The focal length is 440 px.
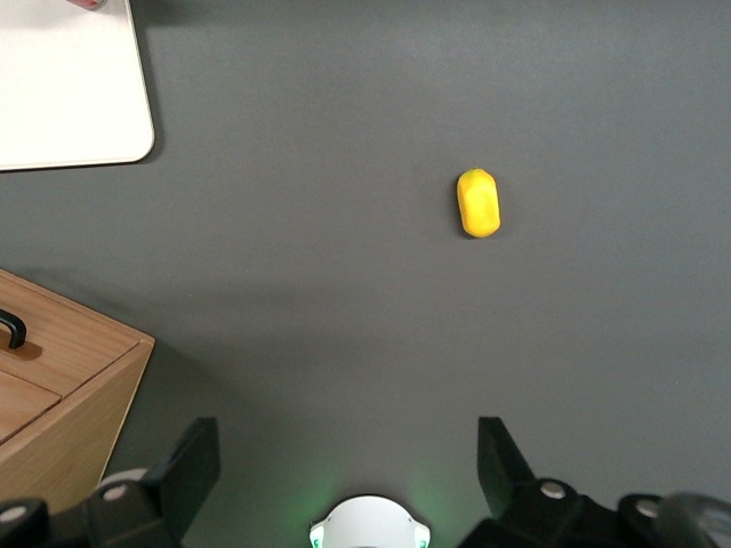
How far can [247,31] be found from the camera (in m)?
0.501

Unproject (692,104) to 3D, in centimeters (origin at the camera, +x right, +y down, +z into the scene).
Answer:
(38.1, -20.2, 51.6)

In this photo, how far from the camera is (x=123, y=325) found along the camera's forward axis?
0.601m

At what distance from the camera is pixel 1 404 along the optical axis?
410 mm

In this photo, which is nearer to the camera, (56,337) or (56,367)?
(56,367)

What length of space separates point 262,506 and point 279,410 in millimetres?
178

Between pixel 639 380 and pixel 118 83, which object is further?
pixel 639 380

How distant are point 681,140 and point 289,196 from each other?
1.584 feet

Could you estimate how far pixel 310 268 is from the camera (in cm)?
57.8

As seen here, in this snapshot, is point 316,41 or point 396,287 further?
point 396,287

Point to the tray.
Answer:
(69, 93)

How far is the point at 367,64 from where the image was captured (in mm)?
509

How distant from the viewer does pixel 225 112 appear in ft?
1.724

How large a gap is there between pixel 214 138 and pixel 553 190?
1.386 ft

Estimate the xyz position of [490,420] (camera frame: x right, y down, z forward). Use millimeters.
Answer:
(40, 49, 146)

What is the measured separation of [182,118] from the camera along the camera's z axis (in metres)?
0.528

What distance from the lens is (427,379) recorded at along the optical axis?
0.620m

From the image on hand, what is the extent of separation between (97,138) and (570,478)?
2.650 feet
